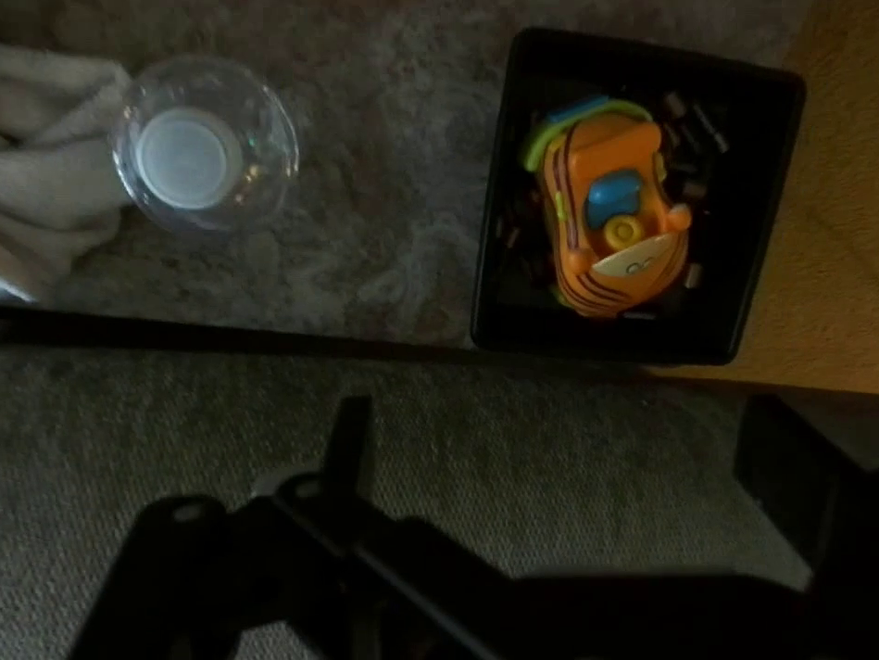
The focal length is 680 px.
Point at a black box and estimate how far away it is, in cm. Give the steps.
Location: (621, 347)
Endpoints: (608, 360), (661, 47)
Span in pixels = √((661 − 608)² + (360 − 47)²) = 317 px
Actual span ≈ 17.5 cm
Distance from the camera = focal length × actual span ÷ span in pixels = 680 × 17.5 ÷ 317 = 37.5 cm
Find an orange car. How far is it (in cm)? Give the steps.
Location: (616, 200)
Endpoints: (582, 103), (638, 304)
Span in pixels = √((638 − 582)² + (304 − 103)²) = 209 px
Actual span ≈ 11.4 cm
Distance from the camera = focal length × actual span ÷ span in pixels = 680 × 11.4 ÷ 209 = 37.1 cm
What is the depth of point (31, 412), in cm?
31.3
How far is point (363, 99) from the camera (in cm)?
38.1
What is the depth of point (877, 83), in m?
1.02
